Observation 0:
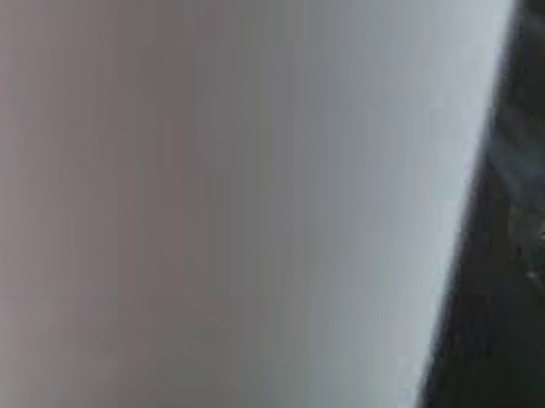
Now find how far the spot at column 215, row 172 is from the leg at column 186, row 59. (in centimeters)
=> I get 0.9 cm.
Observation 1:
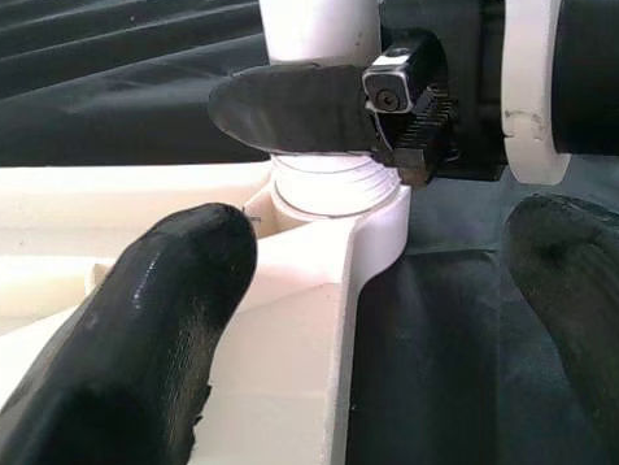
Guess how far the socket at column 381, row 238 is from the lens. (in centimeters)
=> 22.9 cm.
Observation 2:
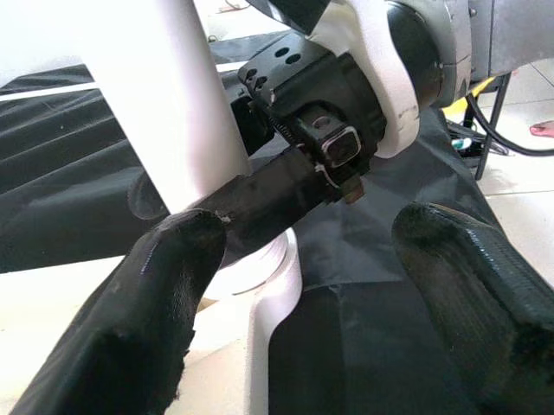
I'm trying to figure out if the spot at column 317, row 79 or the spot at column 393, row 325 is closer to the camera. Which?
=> Closer: the spot at column 317, row 79
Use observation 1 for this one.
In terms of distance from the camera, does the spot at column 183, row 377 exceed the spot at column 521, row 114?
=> no
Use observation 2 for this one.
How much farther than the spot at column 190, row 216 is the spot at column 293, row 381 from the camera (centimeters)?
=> Just about 10.0 cm.
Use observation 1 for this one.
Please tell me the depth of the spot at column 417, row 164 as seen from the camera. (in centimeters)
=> 13.4 cm or so.
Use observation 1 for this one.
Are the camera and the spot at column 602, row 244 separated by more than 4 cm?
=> yes
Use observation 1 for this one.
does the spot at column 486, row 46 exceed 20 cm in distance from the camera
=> no
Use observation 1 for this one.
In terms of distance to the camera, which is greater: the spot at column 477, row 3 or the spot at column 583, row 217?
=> Farther: the spot at column 477, row 3
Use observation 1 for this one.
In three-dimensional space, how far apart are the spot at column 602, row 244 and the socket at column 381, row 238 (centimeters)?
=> My estimate is 15.9 cm.
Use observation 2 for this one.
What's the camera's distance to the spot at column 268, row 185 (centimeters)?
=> 12.8 cm or so.
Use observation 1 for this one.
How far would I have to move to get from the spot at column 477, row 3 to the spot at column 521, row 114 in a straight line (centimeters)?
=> My estimate is 2.8 cm.
